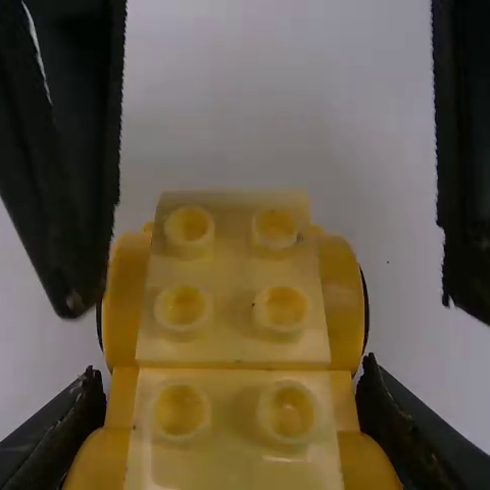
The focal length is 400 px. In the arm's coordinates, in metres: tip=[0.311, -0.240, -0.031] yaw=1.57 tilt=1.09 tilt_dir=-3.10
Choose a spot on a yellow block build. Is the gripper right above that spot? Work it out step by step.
Yellow block build: pixel (232, 296)
Spot straight below the gripper: (220, 393)
Gap right in the picture ≈ 0.005 m
Gap up in the picture ≈ 0.007 m
Picture right, in the arm's axes = (cos(yaw), sin(yaw)) = (cos(1.57), sin(1.57)) = (0.001, 1.000)
Picture up, in the arm's axes = (-sin(yaw), cos(yaw)) = (-1.000, 0.001)
Move = gap right * picture right + gap up * picture up = 0.005 * (0.001, 1.000) + 0.007 * (-1.000, 0.001) = (-0.007, 0.005) m
Target = tip + move = (0.311, -0.240) + (-0.007, 0.005) = (0.304, -0.235) m
Length of the move = sqrt((-0.007)^2 + 0.005^2) = 0.009 m
Lined up (within 0.02 m)? 0.009 < 0.02, so yes
